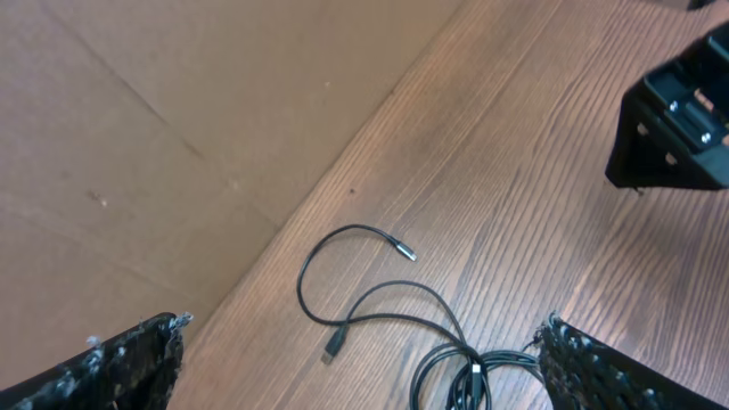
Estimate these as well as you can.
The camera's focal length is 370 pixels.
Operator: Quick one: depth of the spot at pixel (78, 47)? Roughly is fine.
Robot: 30 cm or so.
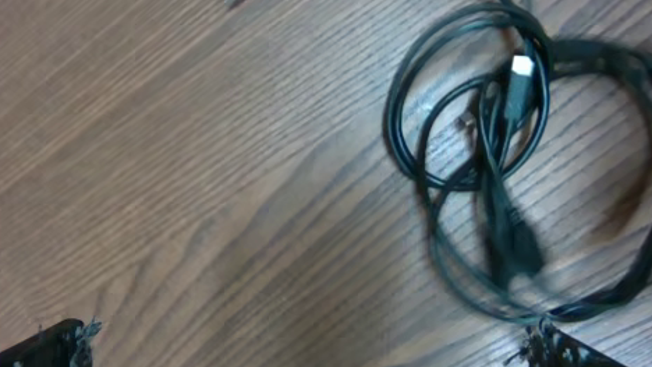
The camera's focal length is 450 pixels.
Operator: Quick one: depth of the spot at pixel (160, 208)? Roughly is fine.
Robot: 28 cm or so.
